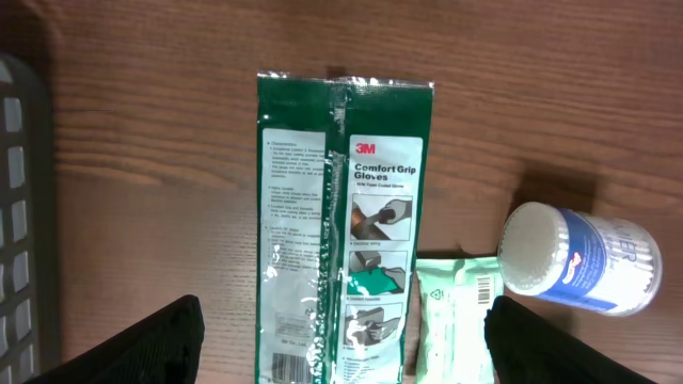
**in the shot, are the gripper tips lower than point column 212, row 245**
yes

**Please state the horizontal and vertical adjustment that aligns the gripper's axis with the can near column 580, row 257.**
168 mm to the right, then 77 mm down

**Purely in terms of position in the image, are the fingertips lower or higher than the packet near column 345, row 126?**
lower

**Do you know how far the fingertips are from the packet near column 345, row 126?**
approximately 200 mm

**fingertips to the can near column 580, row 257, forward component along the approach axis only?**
approximately 129 mm

